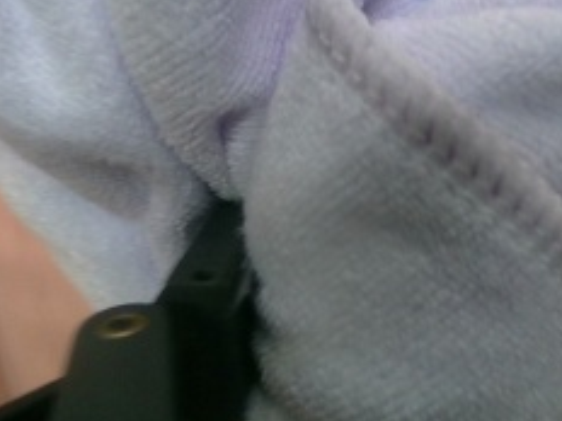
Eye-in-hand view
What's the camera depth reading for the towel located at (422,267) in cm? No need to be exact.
7
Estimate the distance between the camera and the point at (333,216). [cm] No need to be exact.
7
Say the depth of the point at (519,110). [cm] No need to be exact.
6
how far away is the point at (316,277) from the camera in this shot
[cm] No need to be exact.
7
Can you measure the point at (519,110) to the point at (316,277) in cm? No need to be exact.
3
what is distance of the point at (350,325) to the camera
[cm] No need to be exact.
7
